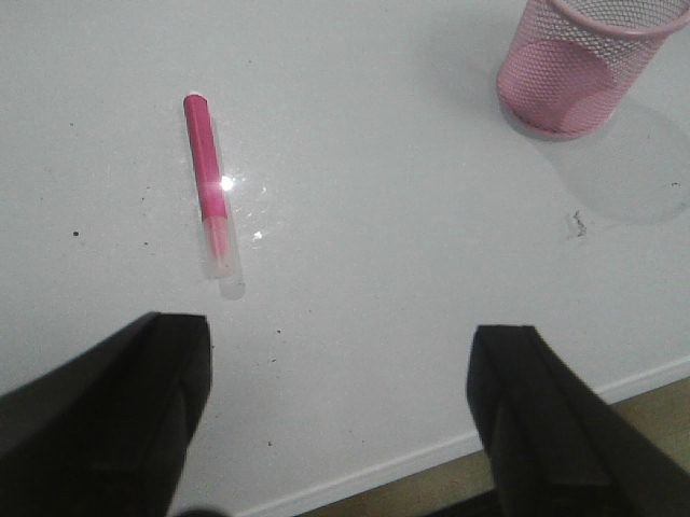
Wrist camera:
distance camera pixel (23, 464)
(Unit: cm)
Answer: 6.8
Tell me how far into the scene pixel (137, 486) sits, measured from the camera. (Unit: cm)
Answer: 7.7
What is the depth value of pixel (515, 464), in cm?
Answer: 8.6
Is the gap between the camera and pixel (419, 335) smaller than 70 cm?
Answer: Yes
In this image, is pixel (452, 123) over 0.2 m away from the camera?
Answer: Yes
